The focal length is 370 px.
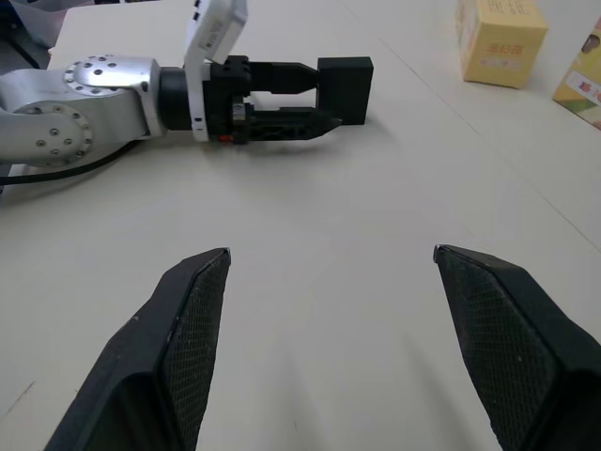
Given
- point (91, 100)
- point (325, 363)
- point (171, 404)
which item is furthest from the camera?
point (91, 100)

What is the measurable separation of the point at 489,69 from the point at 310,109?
0.21m

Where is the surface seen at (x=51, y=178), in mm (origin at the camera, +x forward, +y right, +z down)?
(272, -181, -34)

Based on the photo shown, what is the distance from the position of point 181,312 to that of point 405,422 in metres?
0.15

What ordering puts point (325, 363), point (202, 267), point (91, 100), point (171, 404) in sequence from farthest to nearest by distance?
point (91, 100) > point (325, 363) > point (202, 267) > point (171, 404)

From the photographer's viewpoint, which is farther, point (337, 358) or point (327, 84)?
point (327, 84)

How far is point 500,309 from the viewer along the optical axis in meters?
0.07

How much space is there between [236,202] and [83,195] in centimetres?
11.4

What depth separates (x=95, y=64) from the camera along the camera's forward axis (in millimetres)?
268

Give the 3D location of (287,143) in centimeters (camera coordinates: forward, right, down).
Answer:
(30.9, -0.6, -6.8)

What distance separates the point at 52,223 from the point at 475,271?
0.27m

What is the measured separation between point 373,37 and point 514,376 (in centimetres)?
45.9

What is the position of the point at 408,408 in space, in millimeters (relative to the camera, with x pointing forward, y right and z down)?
(175, 54, 87)

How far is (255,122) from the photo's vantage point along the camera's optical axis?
0.27 metres

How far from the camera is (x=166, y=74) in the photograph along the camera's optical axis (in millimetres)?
272

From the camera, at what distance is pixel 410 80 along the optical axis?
382mm

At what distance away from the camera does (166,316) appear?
0.07 m

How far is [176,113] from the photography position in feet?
0.91

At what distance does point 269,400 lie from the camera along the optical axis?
17.7cm

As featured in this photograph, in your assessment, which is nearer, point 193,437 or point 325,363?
point 193,437

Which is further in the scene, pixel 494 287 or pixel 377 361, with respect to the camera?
pixel 377 361

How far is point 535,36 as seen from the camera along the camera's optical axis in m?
0.33

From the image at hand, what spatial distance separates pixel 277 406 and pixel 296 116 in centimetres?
19.5
